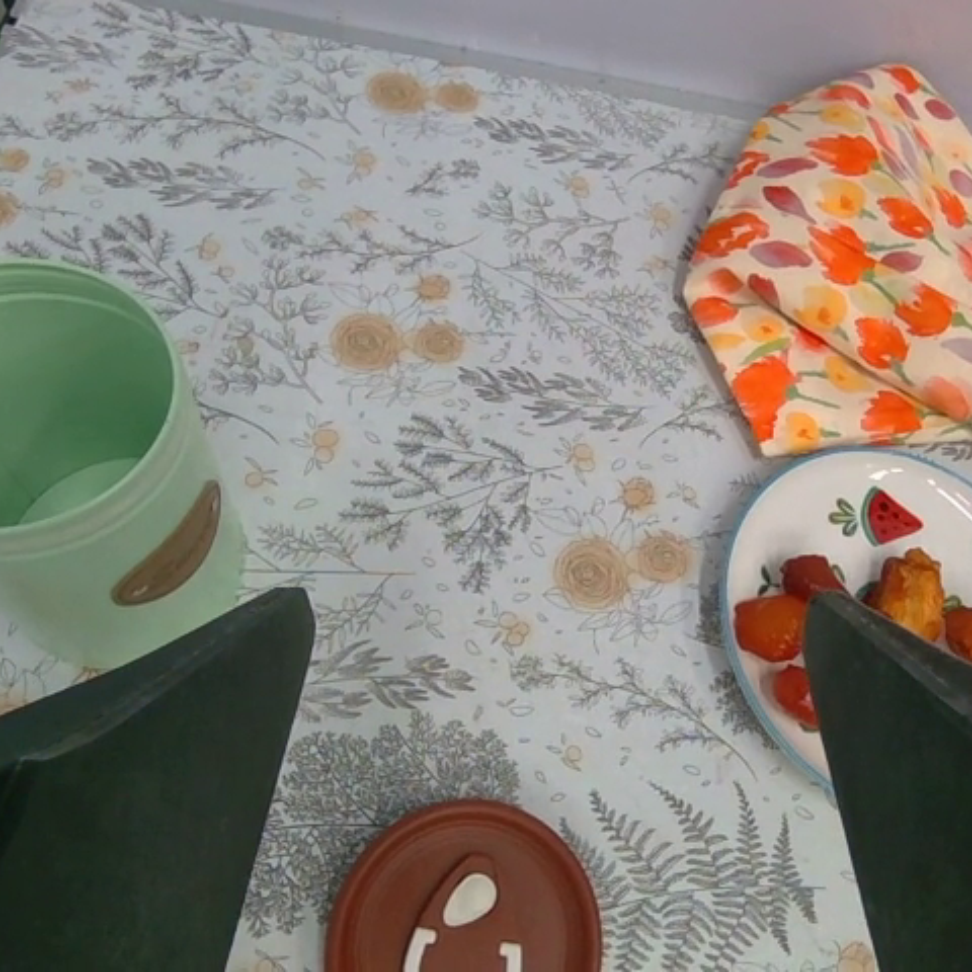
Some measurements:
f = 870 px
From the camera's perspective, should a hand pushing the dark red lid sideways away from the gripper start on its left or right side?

right

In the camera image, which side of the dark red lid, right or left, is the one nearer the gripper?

right

